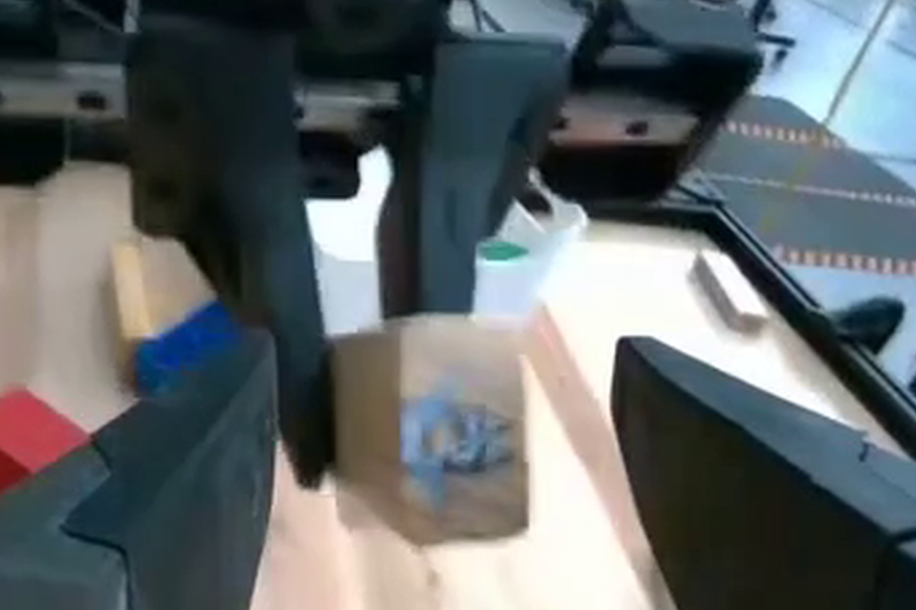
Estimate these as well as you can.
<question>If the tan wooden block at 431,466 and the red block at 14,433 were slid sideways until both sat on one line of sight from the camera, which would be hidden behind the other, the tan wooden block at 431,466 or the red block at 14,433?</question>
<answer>the red block</answer>
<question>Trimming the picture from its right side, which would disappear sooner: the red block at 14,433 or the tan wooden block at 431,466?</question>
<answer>the tan wooden block</answer>
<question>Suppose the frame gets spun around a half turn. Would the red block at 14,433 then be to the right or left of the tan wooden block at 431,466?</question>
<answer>right</answer>
